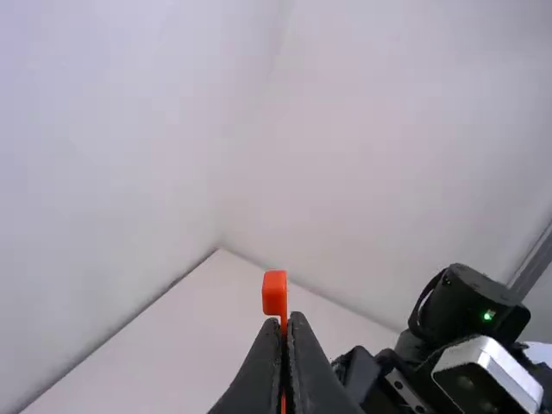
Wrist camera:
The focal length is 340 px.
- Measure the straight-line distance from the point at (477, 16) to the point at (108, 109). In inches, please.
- They're about 31.8 inches apart.
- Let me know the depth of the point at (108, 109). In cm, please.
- Maybe 43.4 centimetres.
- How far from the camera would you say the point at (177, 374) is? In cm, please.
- Roughly 61.3 centimetres from the viewpoint.
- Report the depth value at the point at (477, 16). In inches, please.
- Somewhere near 29.9 inches.
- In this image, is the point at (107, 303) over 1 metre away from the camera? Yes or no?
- No.
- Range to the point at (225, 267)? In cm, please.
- The point at (225, 267) sits about 98.9 centimetres away.
